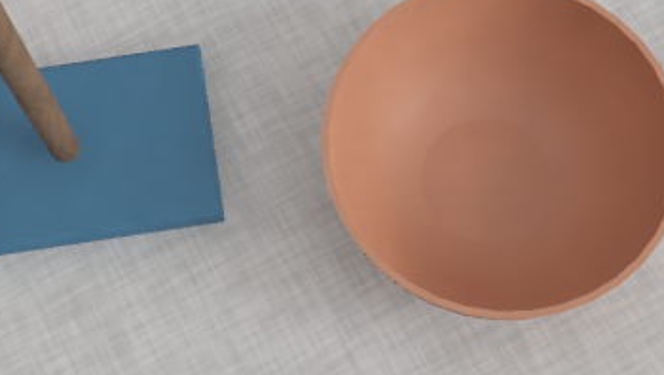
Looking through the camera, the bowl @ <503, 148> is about 57.9 centimeters away.
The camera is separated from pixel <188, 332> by 55.9 centimeters.
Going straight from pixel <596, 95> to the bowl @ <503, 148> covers 4.5 centimeters.
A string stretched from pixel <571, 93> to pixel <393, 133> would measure 7.8 centimeters.
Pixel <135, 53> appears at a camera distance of 57.9 centimeters.
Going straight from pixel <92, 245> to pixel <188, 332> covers 5.7 centimeters.
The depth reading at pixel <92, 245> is 56.9 centimeters.
